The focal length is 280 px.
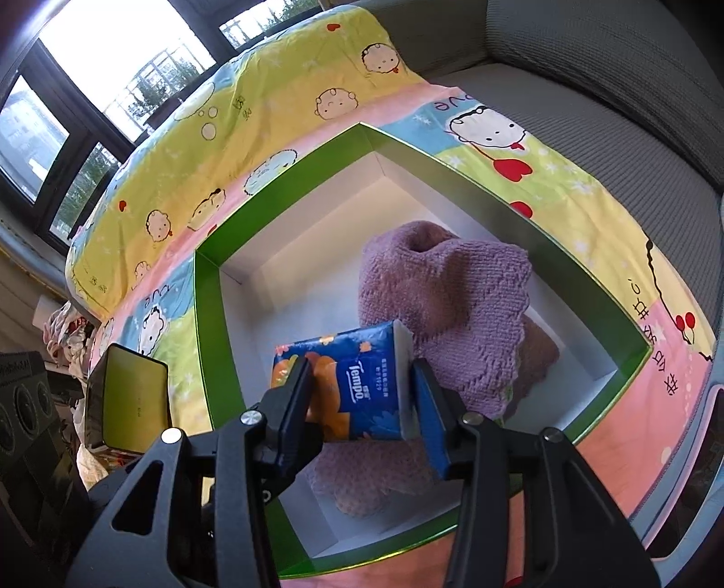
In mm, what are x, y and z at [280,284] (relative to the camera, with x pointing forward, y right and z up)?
(256, -79, 12)

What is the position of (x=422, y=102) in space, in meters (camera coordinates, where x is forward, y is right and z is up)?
(0.336, 0.087, 0.290)

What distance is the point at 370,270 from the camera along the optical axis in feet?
0.49

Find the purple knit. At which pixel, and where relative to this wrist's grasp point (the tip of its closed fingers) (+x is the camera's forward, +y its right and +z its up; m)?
(453, 290), offset (0.003, 0.043, 0.039)

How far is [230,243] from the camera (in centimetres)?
24.2

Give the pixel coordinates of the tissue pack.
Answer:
(349, 385)

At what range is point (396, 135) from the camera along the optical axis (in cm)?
31.0

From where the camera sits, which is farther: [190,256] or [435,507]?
[190,256]

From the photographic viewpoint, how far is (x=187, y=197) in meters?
0.45

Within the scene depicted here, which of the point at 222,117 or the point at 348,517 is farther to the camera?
the point at 222,117

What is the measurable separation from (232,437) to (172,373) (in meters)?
0.29

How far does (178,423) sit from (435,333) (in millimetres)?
294

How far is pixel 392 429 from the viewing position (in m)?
0.10

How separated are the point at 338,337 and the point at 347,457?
0.07 m

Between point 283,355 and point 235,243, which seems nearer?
point 283,355

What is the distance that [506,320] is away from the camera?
0.12 metres

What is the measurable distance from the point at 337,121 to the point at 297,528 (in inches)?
19.82

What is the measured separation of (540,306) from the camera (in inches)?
5.79

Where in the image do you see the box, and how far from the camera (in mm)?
(208, 317), 189 mm

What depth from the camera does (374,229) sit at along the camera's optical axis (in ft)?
0.80
